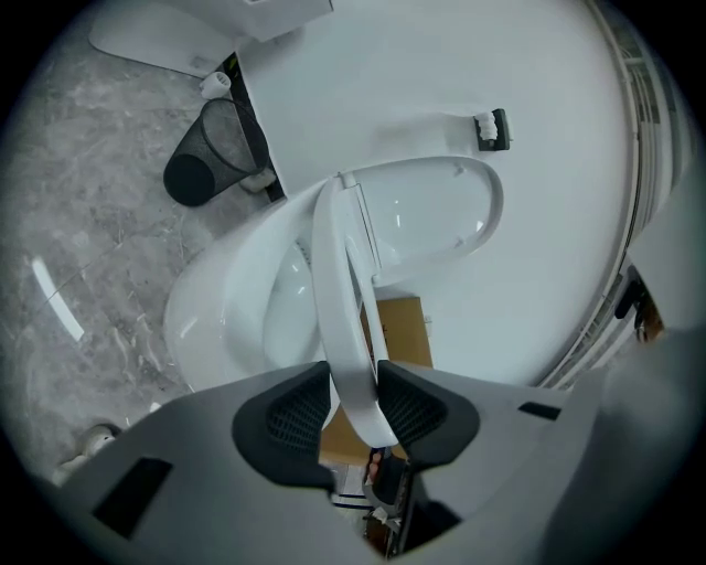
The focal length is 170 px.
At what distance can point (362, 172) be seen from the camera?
39.6cm

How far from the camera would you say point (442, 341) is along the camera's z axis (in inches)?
43.53

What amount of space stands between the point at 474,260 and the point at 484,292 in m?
0.241

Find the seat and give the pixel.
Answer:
(334,276)

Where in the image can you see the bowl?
(238, 305)

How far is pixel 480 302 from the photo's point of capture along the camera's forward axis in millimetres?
881

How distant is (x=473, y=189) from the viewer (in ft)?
1.428

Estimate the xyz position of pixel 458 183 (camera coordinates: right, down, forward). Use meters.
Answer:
(0.331, -0.311, 0.429)

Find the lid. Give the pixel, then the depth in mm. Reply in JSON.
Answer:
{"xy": [431, 215], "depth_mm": 495}

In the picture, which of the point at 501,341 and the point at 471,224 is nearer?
the point at 471,224

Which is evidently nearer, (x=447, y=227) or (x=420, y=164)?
(x=420, y=164)

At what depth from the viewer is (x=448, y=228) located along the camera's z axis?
0.524 meters

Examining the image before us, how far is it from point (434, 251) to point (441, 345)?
0.900 metres

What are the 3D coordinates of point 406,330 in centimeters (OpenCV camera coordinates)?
(26.9, 24.2, 79.8)

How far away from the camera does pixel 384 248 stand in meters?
0.559

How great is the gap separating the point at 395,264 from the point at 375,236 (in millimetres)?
132

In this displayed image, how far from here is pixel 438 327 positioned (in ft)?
3.407

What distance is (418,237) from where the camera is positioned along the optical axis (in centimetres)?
54.5

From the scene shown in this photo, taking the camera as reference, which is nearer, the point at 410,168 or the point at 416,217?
the point at 410,168

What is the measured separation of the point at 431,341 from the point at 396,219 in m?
0.997
